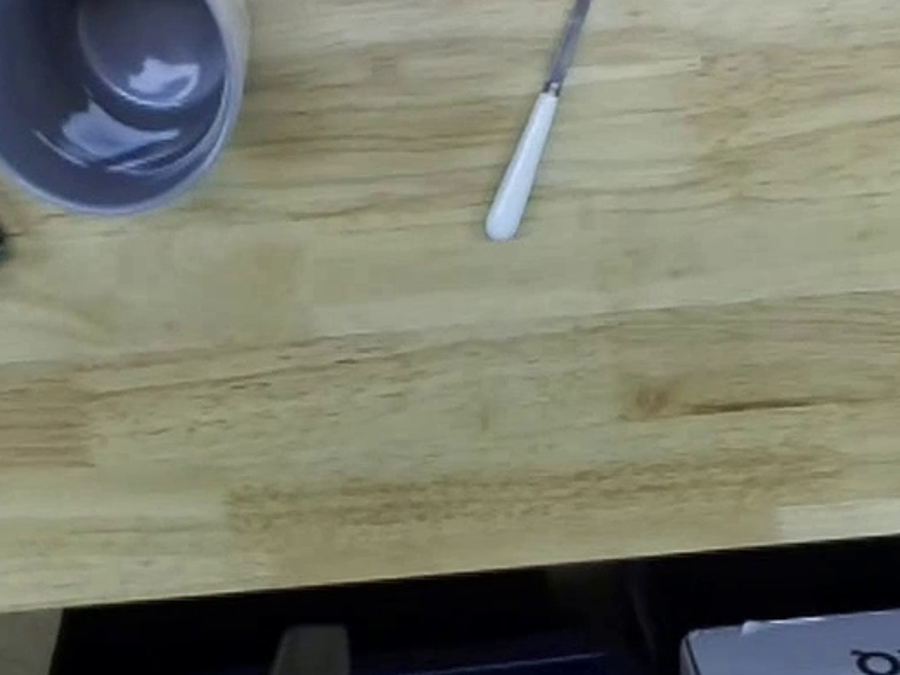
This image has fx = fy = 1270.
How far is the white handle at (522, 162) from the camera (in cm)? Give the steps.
Actual size ≈ 6.1 cm
Opposite edges: (497, 239), (547, 90)
Size in the image = √((547 - 497)² + (239 - 90)²) = 157 px
Depth = focal length × actual size / size in the image = 1270 × 6.1 / 157 = 49.3 cm
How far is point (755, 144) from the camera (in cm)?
51.7
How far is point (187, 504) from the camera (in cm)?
57.7
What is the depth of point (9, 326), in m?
0.535
